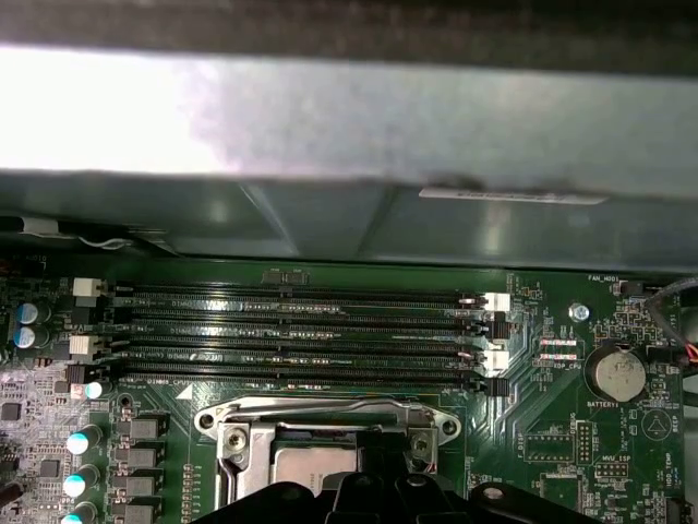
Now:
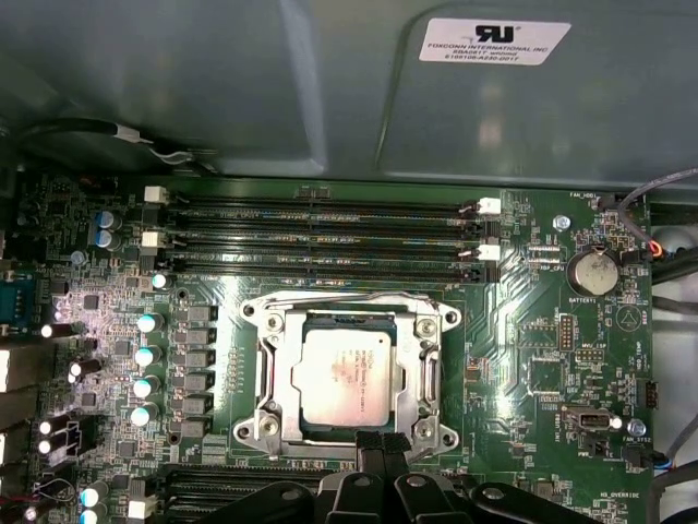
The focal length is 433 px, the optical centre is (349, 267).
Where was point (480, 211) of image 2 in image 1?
[485, 307]
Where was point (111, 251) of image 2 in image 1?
[38, 348]
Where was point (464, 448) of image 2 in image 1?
out of view
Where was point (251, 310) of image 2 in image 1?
[209, 420]
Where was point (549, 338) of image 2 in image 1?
[564, 451]
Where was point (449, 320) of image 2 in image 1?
[447, 431]
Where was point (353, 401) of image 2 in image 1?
out of view
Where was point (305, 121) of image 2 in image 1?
[267, 223]
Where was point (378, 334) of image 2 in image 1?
hidden
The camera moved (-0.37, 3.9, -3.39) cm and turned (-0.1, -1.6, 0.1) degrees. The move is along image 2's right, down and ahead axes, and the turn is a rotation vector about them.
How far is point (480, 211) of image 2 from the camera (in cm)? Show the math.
Same point in image 1: (485, 307)
Lens distortion: small
Corrected for the turn = (485, 307) rotated by (0.1, 1.6, -0.1) degrees = (498, 306)
Parallax in y = 306 - 211 = 95 px
Pixels from centre = 306 - 267 = 39 px
Depth = (focal length * move down - pixels from centre * move ahead) / parallax = (433 * 3.9 - 39 * (-3.39)) / 95 = (1688.7 - (-132.21)) / 95 = 1820.91 / 95 = 19.2 cm
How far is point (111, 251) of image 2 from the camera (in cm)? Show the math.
Same point in image 1: (38, 348)
Lens distortion: small
Corrected for the turn = (38, 348) rotated by (0.1, 1.6, -0.1) degrees = (56, 346)
Parallax in y = 346 - 251 = 95 px
Pixels from centre = 346 - 267 = 79 px
Depth = (focal length * move down - pixels from centre * move ahead) / parallax = (433 * 3.9 - 79 * (-3.39)) / 95 = (1688.7 - (-267.81)) / 95 = 1956.51 / 95 = 20.6 cm
